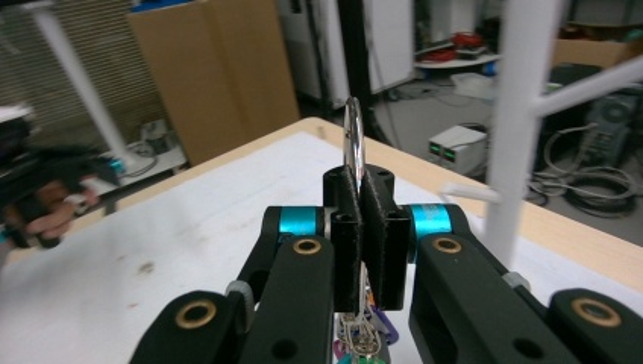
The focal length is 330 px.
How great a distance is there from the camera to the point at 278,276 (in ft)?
0.202

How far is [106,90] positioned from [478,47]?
2.682m

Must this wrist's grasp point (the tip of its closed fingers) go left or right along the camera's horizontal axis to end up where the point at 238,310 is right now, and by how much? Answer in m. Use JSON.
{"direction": "left", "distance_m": 0.023}

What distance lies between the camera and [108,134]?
1993mm

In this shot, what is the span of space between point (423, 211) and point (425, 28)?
3.091 m

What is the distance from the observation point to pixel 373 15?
2.231m

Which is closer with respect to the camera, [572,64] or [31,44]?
[572,64]

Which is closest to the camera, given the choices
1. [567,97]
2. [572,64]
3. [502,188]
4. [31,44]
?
[567,97]

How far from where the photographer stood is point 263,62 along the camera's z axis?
191.1cm

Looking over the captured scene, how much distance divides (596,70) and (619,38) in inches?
26.43

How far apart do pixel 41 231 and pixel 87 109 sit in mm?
2119

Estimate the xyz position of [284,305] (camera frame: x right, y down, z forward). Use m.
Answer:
(-0.006, 0.021, 0.054)

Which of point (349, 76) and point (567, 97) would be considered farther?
point (349, 76)

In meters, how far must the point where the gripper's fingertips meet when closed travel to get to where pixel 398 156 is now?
0.458

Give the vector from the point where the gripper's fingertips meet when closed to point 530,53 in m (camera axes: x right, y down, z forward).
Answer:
(0.085, -0.064, 0.035)

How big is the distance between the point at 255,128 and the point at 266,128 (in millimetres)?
69

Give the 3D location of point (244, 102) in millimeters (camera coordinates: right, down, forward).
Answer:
(-450, -468, 1947)

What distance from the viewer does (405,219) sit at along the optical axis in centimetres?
8.0

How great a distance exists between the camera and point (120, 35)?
2019 mm

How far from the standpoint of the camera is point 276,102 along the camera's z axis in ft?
6.721

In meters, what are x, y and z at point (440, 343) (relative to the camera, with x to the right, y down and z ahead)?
(0.025, 0.034, 0.069)

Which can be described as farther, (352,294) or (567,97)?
(567,97)

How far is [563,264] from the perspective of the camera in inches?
11.84

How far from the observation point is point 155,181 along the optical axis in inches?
75.43

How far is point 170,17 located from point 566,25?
2582 millimetres

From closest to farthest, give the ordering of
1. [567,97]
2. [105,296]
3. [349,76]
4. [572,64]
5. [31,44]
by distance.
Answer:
[567,97], [105,296], [349,76], [572,64], [31,44]

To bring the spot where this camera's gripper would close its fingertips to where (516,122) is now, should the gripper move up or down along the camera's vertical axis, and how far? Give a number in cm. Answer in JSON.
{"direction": "up", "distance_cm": 3.6}
